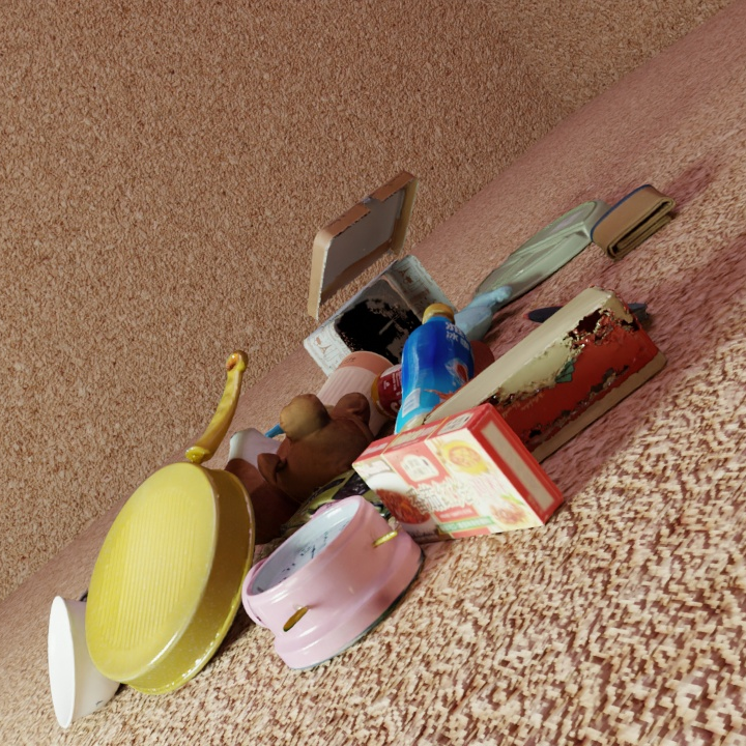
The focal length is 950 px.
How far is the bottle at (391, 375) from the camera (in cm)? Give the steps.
Endpoints: (372, 403), (484, 342)
Real span ≈ 13.0 cm
Span in pixels = sqrt((484 - 372)^2 + (403 - 342)^2) = 128 px
Distance = focal length * real span / span in pixels = 950 * 13.0 / 128 = 96.5 cm
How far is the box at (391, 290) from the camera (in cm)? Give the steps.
Endpoints: (393, 178), (393, 363)
Real span ≈ 22.6 cm
Span in pixels = 363 - 178 = 185 px
Distance = focal length * real span / span in pixels = 950 * 22.6 / 185 = 116.1 cm
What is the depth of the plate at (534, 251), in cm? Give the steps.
Endpoints: (475, 298), (598, 200)
Real span ≈ 20.8 cm
Span in pixels = sqrt((598 - 475)^2 + (298 - 200)^2) = 157 px
Distance = focal length * real span / span in pixels = 950 * 20.8 / 157 = 125.9 cm
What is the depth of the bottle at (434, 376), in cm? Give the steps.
Endpoints: (432, 303), (421, 424)
Real span ≈ 10.4 cm
Span in pixels = sqrt((432 - 421)^2 + (424 - 303)^2) = 121 px
Distance = focal length * real span / span in pixels = 950 * 10.4 / 121 = 81.7 cm
